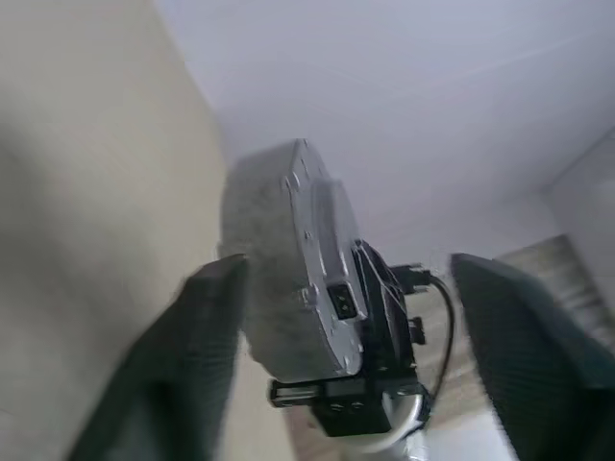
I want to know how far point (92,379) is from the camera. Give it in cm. about 17.5 cm
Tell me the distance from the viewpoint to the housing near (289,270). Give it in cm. about 10.8 cm
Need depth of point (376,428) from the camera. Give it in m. about 0.201 m
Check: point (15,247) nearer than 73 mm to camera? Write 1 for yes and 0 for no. 0
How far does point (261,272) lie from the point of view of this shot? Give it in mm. about 110 mm
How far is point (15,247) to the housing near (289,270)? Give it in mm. about 128 mm
